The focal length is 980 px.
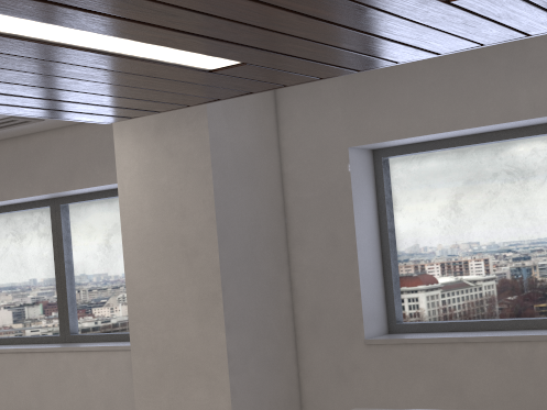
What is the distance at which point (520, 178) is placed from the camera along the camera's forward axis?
6.92 m

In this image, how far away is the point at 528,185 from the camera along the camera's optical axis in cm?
688

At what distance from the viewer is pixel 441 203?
7260 mm

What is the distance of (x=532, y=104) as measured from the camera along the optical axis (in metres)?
6.44

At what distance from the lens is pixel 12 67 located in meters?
4.14

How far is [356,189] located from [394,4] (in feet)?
12.1

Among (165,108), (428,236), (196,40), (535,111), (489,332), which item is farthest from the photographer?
(428,236)

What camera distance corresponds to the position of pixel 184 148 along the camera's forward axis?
6983mm

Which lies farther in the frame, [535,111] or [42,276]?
[42,276]

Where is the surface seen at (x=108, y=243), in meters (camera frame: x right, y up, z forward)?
(-1.56, -0.36, 9.19)

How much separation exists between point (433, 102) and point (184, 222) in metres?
1.95

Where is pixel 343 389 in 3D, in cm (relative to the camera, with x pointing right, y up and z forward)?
(53, -138, 725)

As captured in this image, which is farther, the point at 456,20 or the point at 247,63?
the point at 247,63

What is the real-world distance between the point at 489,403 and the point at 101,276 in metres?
4.13

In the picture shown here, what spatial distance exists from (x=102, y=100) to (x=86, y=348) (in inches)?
164

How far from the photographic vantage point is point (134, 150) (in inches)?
286

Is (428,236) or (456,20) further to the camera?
(428,236)

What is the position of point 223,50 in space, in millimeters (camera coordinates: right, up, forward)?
(-209, 655, 4146)

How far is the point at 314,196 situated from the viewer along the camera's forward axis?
7.40 m

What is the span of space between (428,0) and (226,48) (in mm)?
929

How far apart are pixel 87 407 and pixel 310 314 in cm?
258

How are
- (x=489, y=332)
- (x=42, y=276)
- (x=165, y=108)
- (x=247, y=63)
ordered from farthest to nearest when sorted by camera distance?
1. (x=42, y=276)
2. (x=489, y=332)
3. (x=165, y=108)
4. (x=247, y=63)

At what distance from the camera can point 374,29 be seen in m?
4.00
